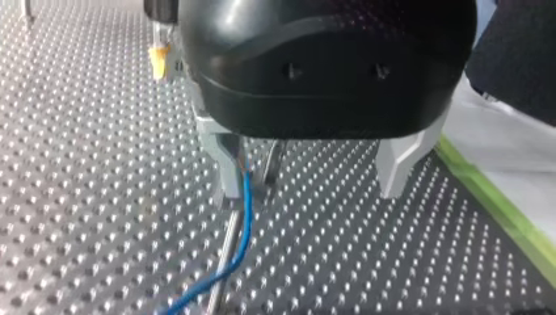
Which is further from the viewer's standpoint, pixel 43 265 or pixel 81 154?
pixel 81 154

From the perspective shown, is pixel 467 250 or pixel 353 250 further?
pixel 467 250

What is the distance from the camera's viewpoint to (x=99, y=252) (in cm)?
29.4

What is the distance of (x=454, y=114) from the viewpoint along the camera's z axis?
2.257ft

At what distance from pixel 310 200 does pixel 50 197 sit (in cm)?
22.9

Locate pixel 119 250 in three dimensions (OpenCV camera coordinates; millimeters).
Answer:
(-123, 60, 302)

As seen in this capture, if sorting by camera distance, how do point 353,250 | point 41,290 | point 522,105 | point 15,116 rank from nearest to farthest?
point 41,290, point 353,250, point 15,116, point 522,105

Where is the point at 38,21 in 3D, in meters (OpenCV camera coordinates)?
(-0.344, -0.209, 0.563)

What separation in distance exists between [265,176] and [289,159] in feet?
0.788

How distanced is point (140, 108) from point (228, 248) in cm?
27.8

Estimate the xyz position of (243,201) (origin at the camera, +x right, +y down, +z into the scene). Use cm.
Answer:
(-2.1, 1.7, 20.9)

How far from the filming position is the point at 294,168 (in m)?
0.437

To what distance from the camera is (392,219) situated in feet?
1.342

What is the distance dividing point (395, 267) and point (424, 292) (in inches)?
1.21

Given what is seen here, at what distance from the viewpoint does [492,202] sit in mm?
483

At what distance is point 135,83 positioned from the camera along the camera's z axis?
0.495m

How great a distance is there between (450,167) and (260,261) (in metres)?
0.322

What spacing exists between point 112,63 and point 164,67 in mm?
212

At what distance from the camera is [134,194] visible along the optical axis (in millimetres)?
348

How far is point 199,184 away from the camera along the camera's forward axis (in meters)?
0.378

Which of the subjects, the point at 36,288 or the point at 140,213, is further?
the point at 140,213

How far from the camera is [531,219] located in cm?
47.5

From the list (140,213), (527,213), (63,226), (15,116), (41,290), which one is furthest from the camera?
(527,213)
